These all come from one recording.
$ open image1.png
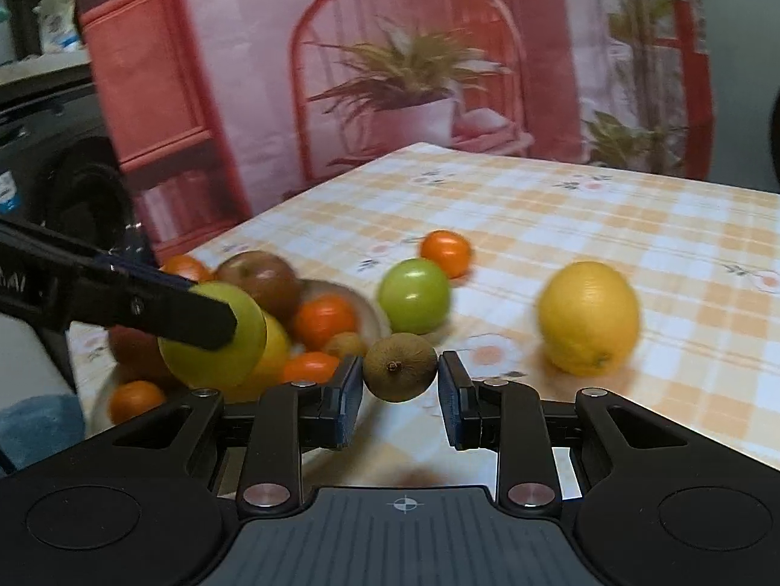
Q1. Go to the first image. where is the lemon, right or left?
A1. right

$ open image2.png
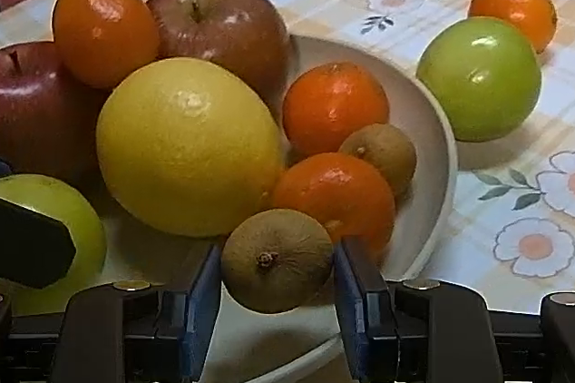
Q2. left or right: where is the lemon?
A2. left

